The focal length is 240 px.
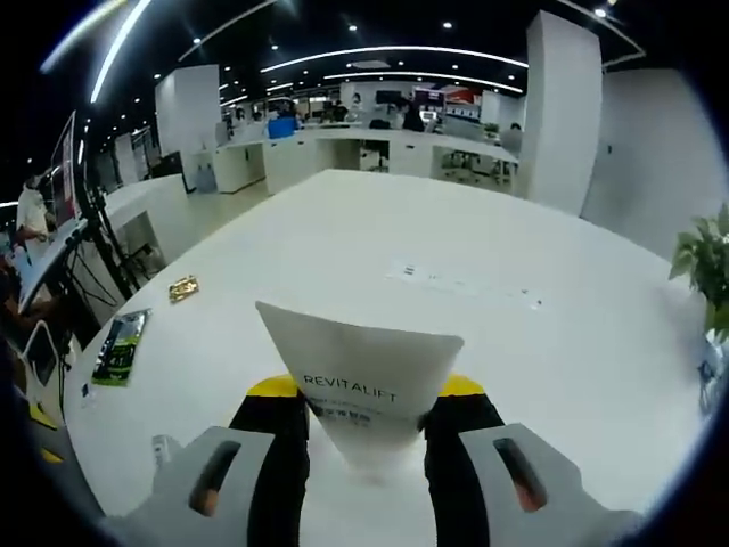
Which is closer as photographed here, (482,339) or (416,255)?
(482,339)

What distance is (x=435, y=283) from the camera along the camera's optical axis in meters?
0.36

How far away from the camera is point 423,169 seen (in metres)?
1.98

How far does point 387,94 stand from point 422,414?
19.693 ft

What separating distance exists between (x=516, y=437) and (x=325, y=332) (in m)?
0.07

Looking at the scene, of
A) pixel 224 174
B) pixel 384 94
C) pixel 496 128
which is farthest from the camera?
pixel 384 94

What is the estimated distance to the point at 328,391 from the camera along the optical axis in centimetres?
7.5

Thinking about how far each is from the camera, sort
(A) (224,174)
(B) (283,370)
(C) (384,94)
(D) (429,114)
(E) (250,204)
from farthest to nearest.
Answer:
1. (C) (384,94)
2. (D) (429,114)
3. (A) (224,174)
4. (E) (250,204)
5. (B) (283,370)

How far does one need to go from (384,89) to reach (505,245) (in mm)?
5699

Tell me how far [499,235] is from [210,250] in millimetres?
646

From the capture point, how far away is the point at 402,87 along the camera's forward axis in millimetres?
4302

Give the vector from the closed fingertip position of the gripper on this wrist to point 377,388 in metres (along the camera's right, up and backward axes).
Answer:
(-0.008, 0.019, 0.060)

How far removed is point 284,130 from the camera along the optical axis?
2.48 metres

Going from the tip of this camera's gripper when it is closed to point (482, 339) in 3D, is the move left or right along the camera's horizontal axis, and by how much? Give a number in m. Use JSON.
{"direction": "right", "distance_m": 0.134}

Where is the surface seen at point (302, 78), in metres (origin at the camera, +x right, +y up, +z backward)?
(-1.538, 4.603, -4.295)

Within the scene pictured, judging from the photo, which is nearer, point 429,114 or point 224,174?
point 224,174

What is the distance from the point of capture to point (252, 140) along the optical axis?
2.61 metres

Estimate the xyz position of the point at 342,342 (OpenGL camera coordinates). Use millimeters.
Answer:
(-7, -20, -65)

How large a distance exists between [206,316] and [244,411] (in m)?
0.30

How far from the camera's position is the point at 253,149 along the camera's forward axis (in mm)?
3087

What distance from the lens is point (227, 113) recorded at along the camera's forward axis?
3.85m

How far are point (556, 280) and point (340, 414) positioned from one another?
0.46m

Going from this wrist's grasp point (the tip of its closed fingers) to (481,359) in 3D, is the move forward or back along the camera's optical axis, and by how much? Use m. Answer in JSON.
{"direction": "forward", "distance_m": 0.116}

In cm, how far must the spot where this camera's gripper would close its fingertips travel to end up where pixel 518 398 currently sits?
19.0

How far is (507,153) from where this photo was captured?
2.06 meters

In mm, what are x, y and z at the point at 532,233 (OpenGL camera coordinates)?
(425, 93, -506)
